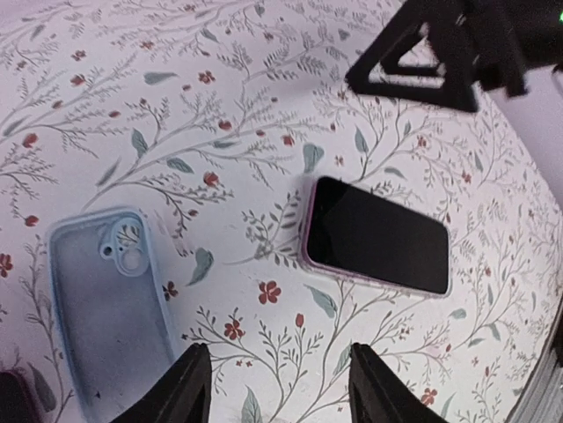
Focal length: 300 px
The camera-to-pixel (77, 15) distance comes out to 25.3 centimetres.
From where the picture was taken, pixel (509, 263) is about 28.5 centimetres away.
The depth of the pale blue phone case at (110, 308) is 16.2 centimetres.
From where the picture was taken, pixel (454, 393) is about 20.4 centimetres away.
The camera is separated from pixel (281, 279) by 20.6 centimetres.
